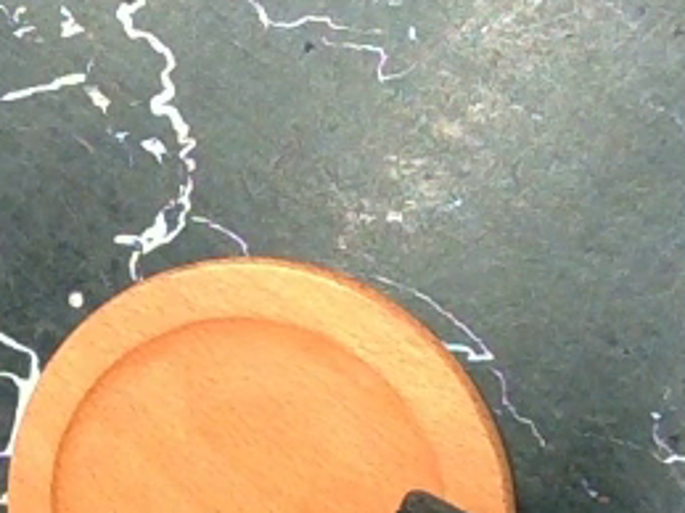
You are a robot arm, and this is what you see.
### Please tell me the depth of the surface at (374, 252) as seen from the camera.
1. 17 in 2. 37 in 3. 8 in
3

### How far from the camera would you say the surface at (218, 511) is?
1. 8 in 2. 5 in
1

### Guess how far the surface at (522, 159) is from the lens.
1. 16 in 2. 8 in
2

